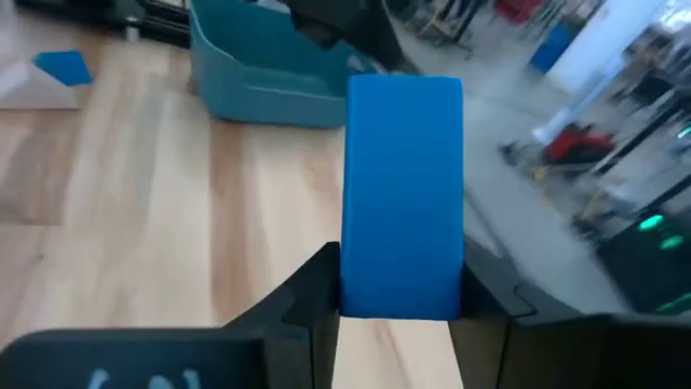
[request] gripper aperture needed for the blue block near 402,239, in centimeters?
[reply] Somewhere near 2.9 centimeters.
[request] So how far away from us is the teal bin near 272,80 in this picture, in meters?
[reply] About 0.474 meters from the camera.
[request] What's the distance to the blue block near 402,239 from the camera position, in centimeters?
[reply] Depth: 8.4 centimeters.
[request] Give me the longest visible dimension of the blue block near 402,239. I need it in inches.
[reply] That's around 2.3 inches.
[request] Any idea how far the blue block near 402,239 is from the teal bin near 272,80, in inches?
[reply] Close to 17.3 inches.
